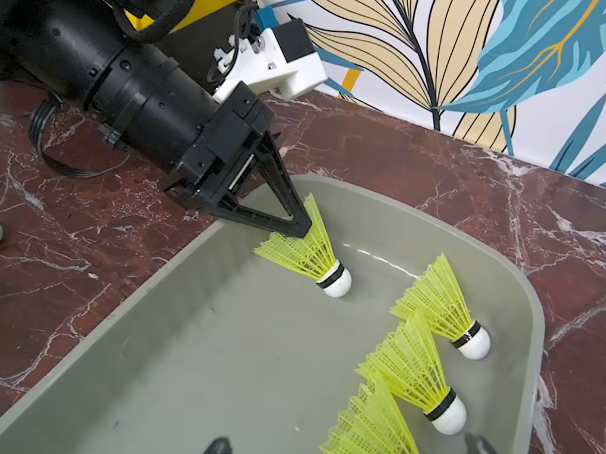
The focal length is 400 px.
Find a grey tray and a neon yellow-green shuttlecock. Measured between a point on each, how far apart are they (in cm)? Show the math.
Grey tray: at (227, 354), depth ≈ 31.4 cm
Neon yellow-green shuttlecock: at (433, 297), depth ≈ 31.2 cm
Gap in the image plane ≈ 16.7 cm
Depth gap = 31.4 - 31.2 = 0.2 cm
Straight-line distance = √(gap in the image plane² + depth gap²) = √(16.7² + 0.2²) = 16.7 cm
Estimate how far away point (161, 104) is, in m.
0.233
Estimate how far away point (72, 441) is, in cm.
25.2
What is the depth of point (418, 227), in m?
0.356
